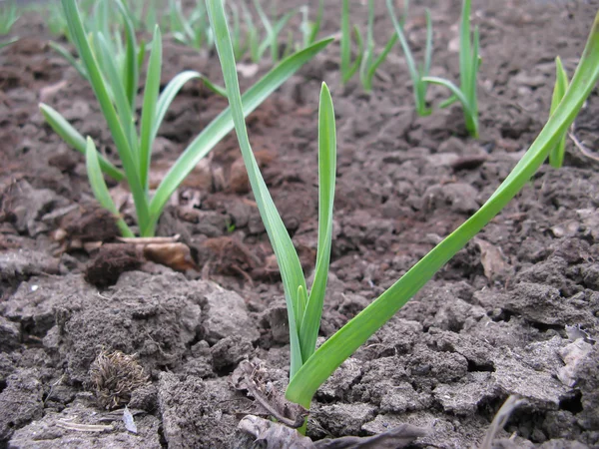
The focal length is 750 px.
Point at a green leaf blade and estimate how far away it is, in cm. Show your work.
Location: (323, 223)
Edge pixels: (307, 358), (327, 87)
Apparent size = sqrt((327 - 307)^2 + (358 - 87)^2) = 272 px
Actual size ≈ 10.7 cm
Depth = focal length * actual size / apparent size = 750 * 10.7 / 272 = 29.5 cm
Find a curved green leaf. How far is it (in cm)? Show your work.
Location: (228, 125)
Edge pixels: (150, 205), (331, 39)
Apparent size = sqrt((331 - 150)^2 + (205 - 39)^2) = 246 px
Actual size ≈ 14.4 cm
Depth = focal length * actual size / apparent size = 750 * 14.4 / 246 = 43.9 cm
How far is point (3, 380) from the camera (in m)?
0.334
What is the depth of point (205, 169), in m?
0.537
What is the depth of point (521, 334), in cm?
34.0
